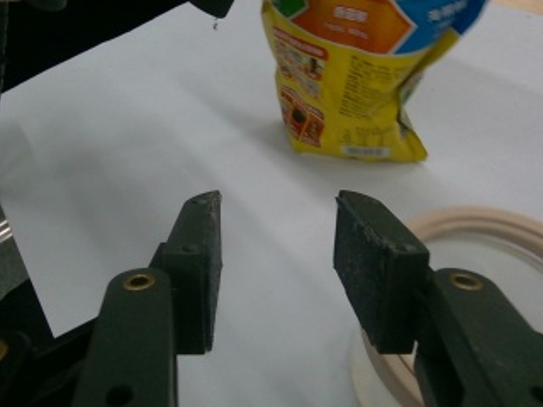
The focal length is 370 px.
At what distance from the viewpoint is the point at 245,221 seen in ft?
0.875

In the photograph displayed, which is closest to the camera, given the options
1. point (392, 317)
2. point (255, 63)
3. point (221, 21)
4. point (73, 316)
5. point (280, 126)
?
point (392, 317)

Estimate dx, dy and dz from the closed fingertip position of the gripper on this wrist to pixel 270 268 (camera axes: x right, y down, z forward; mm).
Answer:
(-3, 34, 129)

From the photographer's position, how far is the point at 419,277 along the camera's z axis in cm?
7.7

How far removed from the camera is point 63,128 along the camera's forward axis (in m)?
0.361

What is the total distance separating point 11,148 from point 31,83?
4.32 inches

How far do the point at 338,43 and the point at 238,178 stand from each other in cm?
12.5

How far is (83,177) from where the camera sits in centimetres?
31.8

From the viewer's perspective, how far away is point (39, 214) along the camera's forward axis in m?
0.299

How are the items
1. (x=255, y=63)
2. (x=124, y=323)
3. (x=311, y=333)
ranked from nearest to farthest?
(x=124, y=323)
(x=311, y=333)
(x=255, y=63)

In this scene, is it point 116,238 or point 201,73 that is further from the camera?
point 201,73

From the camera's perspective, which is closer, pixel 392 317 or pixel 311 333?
pixel 392 317

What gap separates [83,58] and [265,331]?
1.327 feet

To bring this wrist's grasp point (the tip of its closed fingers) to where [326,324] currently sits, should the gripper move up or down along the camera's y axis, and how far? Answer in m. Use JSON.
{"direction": "down", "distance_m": 0.062}

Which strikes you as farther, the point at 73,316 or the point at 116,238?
the point at 116,238

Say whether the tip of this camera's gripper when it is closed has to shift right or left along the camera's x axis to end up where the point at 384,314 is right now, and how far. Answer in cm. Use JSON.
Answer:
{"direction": "right", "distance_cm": 2.1}

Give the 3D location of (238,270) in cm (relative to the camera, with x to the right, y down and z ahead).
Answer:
(-2.2, 4.4, 24.4)

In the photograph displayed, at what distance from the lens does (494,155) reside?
0.272m

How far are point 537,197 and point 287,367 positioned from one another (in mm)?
192

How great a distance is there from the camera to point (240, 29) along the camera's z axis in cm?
43.3

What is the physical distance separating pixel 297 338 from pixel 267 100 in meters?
0.219

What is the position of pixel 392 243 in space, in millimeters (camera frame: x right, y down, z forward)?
(25, 8, 78)

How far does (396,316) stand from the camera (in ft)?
0.258

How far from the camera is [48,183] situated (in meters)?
0.318

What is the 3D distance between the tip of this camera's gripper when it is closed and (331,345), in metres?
0.122

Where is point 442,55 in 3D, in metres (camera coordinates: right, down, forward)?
(0.091, -0.080, 0.202)

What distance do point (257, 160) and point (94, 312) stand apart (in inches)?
6.49
